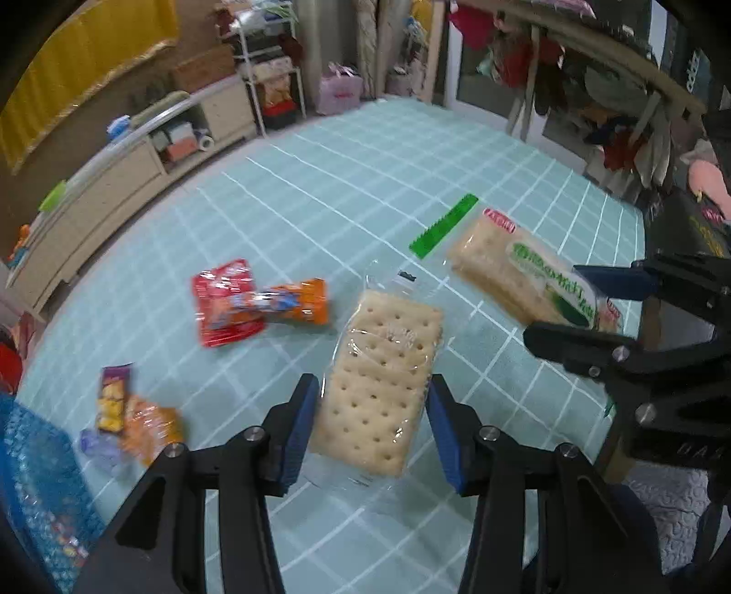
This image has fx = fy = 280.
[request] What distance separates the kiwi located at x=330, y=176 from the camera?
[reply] No kiwi in view
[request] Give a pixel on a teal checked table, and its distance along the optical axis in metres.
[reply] x=320, y=192, 0.315 m
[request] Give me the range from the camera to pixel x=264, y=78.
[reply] 1.013 m
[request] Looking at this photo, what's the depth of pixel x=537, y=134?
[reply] 1.160 m
